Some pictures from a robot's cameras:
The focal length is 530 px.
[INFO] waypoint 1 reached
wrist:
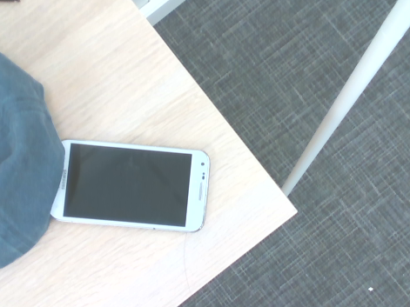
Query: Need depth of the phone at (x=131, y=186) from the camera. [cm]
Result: 43.3
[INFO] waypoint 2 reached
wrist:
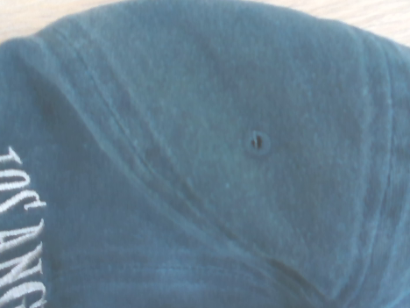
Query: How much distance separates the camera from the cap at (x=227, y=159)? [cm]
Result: 14.5
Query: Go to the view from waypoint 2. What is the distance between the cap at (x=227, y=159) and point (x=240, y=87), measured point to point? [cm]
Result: 2.1
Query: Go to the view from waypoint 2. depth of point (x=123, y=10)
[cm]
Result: 15.5
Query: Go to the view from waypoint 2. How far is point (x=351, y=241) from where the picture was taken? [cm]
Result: 14.8
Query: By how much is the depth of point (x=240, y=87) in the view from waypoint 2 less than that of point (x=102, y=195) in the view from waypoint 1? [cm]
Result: 28.4
